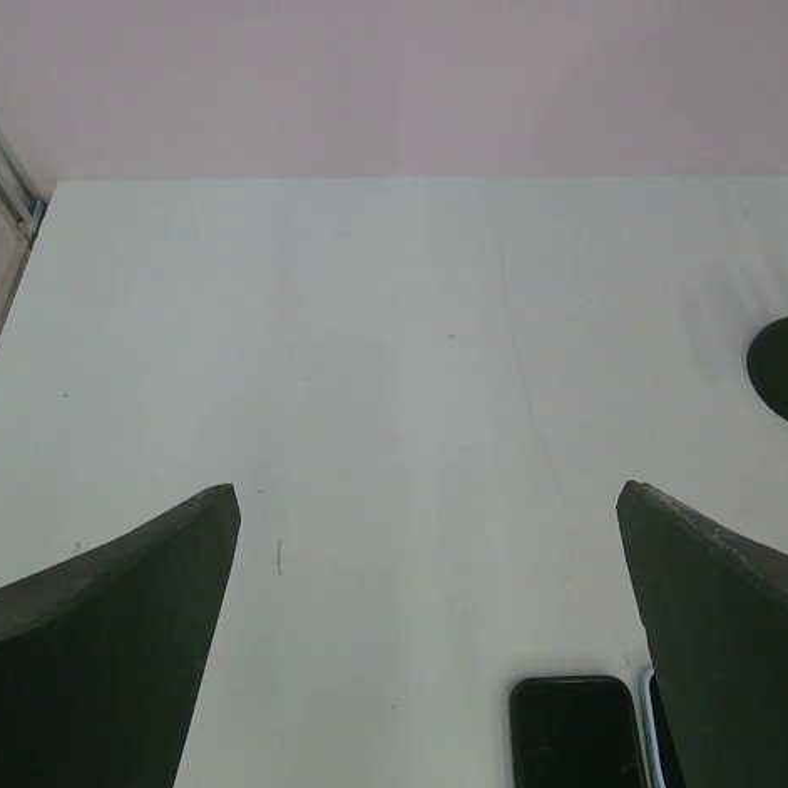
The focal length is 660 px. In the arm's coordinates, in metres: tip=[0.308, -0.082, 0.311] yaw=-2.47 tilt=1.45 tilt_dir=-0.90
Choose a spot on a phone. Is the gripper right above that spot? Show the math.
Phone: at (574, 736)
Where the gripper would land: (421, 696)
Offset right in the image ≈ 0.091 m
Offset up in the image ≈ -0.024 m
Image right, in the arm's axes = (cos(yaw), sin(yaw)) = (cos(-2.47), sin(-2.47)) = (-0.783, -0.622)
Image up, in the arm's axes = (-sin(yaw), cos(yaw)) = (0.622, -0.783)
Move = offset right × image right + offset up × image up = 0.091 × (-0.783, -0.622) + (-0.024) × (0.622, -0.783) = (-0.086, -0.038) m
Target = tip + move = (0.308, -0.082) + (-0.086, -0.038) = (0.222, -0.120) m
Length of the move = √((-0.086)² + (-0.038)²) = 0.094 m
Lined up (within 0.02 m)? 0.094 ≥ 0.02, so no
